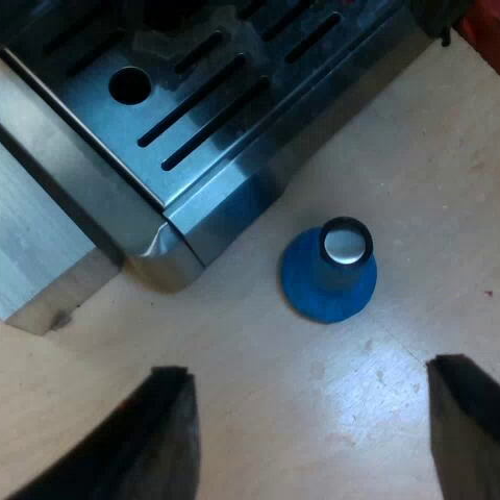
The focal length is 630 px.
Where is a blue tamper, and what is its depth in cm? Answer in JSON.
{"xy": [329, 273], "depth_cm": 27.9}
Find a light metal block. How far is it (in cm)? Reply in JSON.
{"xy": [22, 240], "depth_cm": 27.9}
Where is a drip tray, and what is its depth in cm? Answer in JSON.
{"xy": [199, 115], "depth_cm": 29.3}
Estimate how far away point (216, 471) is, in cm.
31.3
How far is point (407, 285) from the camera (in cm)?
34.1
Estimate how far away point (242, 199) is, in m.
0.303
